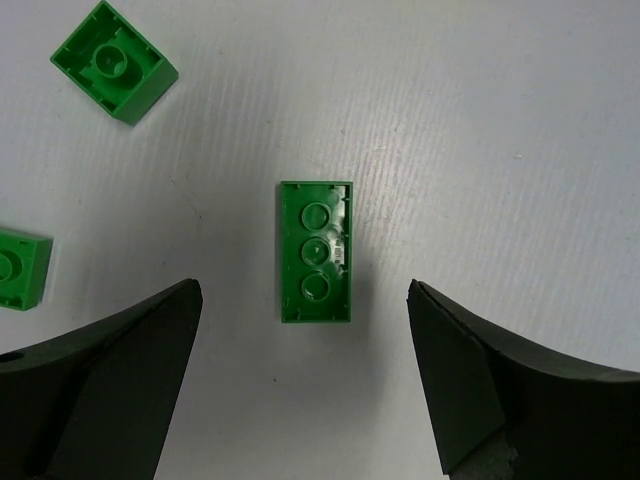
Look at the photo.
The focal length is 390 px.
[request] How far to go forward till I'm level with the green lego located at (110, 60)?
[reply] Around 75 mm.
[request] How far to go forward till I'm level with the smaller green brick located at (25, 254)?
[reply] Around 22 mm.
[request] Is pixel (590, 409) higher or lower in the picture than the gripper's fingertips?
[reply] Lower.
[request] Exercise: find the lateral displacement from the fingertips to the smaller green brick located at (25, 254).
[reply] Left: 123 mm.
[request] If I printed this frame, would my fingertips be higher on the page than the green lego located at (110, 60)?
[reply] No.
